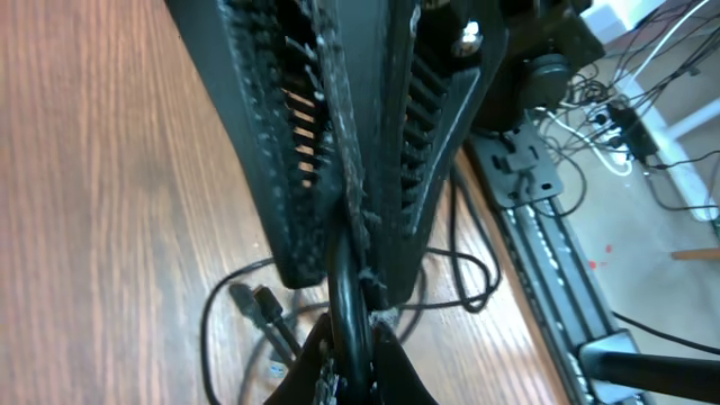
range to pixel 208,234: 13.1 inches
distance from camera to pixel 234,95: 3.0 inches
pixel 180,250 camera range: 12.9 inches
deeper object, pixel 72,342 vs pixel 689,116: pixel 689,116
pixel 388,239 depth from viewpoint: 3.1 inches
